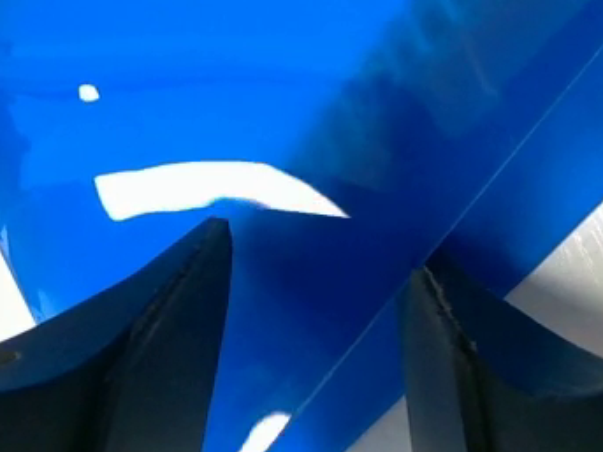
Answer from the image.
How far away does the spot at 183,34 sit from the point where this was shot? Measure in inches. Its depth is about 6.9 inches.
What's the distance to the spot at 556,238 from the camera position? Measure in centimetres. I'd say 12.4 centimetres.
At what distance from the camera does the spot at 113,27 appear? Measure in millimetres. Estimated at 195 millimetres.
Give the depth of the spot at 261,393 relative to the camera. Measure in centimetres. 18.1 centimetres.
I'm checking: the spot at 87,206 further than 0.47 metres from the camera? No
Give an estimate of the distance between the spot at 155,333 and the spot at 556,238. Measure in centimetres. I'd say 7.4 centimetres.
